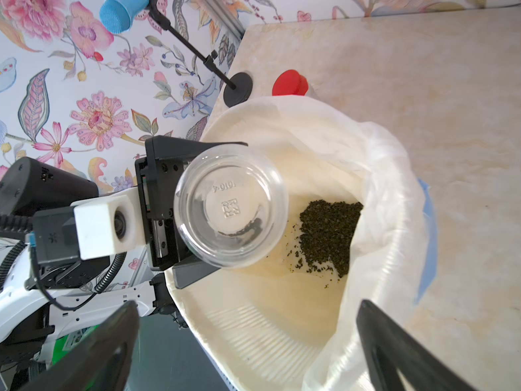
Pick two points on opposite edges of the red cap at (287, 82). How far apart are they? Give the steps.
Physical size ~ 6.7 cm
Edge pixels: (274, 82), (307, 82)
Size in pixels = 307 - 274 = 33 px
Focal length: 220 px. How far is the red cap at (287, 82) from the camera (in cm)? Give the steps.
Depth = focal length * physical size / size in pixels = 220 * 6.7 / 33 = 44.7 cm
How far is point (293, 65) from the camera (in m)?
0.618
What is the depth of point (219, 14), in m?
0.746
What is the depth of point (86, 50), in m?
0.562
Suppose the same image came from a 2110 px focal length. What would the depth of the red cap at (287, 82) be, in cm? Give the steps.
Depth = focal length * physical size / size in pixels = 2110 * 6.7 / 33 = 428.4 cm
